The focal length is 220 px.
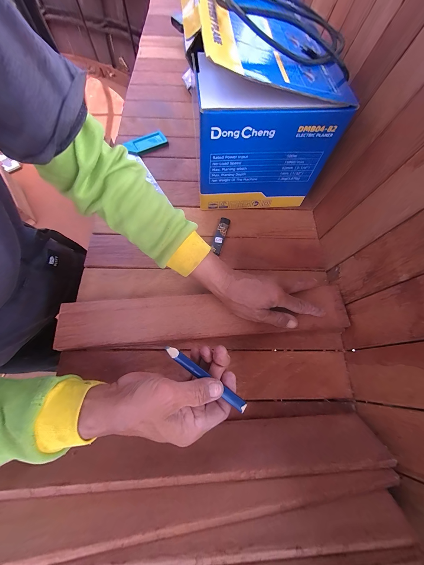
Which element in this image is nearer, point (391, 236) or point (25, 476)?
point (25, 476)

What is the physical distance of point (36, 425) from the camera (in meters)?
0.188

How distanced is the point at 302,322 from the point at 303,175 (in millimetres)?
244

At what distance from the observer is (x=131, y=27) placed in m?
1.598

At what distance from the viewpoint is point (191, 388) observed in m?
0.205

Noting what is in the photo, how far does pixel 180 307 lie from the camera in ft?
1.060

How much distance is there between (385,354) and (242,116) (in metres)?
0.344

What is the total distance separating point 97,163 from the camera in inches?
8.89

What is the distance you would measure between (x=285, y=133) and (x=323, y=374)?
0.347 metres

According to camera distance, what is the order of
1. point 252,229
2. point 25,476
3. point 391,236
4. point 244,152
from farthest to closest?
1. point 252,229
2. point 244,152
3. point 391,236
4. point 25,476

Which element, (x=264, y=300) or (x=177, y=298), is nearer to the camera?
(x=264, y=300)

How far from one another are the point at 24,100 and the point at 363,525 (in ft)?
1.512

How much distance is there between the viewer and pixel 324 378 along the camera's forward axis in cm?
31.6

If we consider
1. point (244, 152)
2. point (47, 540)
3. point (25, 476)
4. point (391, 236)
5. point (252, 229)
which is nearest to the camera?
point (47, 540)

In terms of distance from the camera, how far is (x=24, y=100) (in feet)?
0.548

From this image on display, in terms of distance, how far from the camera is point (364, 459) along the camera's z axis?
0.233 meters

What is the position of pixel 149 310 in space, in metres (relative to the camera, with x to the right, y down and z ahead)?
(-0.092, 0.041, 0.320)

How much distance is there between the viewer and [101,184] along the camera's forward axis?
0.774 feet

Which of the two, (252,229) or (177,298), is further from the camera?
(252,229)

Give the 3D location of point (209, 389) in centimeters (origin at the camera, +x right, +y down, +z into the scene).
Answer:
(-0.2, 10.7, 21.5)

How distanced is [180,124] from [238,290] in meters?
0.467

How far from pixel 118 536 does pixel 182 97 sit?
786 mm

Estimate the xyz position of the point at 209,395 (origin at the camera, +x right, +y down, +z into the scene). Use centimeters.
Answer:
(-0.3, 11.1, 21.3)
